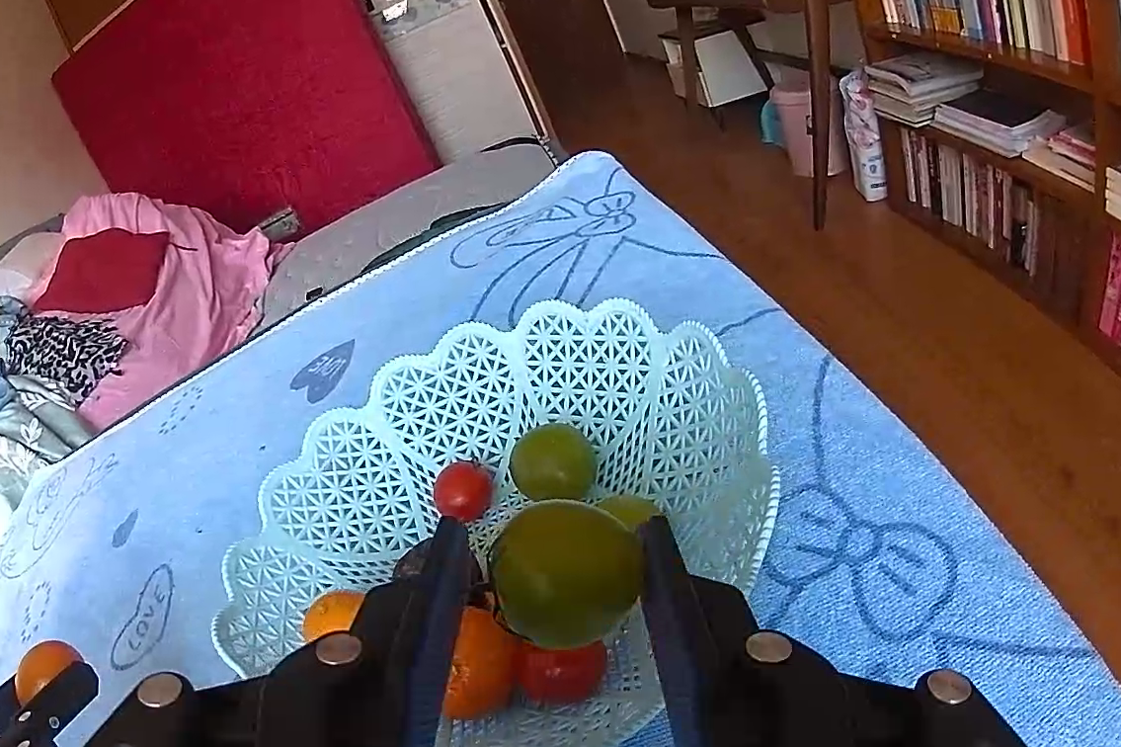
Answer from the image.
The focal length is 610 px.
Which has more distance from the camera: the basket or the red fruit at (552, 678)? basket
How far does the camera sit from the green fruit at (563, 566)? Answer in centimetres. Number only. 10.8
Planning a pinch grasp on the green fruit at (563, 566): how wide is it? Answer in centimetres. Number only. 2.9
